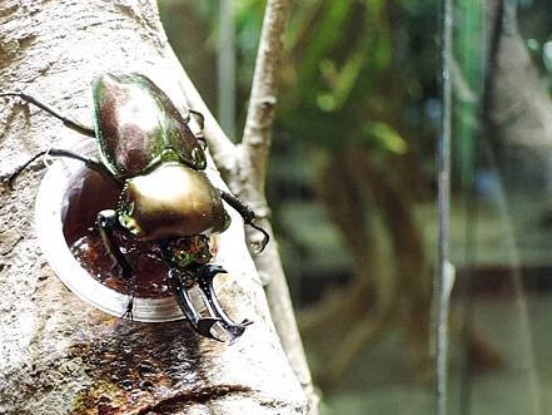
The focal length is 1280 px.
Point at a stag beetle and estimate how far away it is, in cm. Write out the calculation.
Position in the image: (157, 188)
Edge pixels: (94, 80), (237, 336)
Size in pixels = √((237 − 94)² + (336 − 80)²) = 293 px
Actual size ≈ 5.2 cm
Depth = focal length × actual size / size in pixels = 1280 × 5.2 / 293 = 22.7 cm
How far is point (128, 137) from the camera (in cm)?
23.4
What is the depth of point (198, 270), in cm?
22.3
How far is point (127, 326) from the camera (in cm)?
22.5
